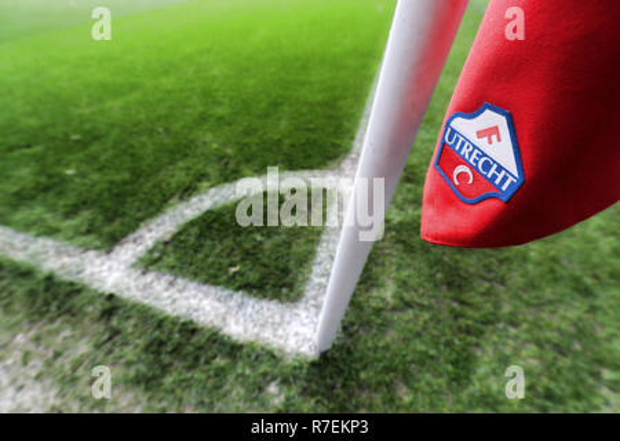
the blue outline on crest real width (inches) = 2.7
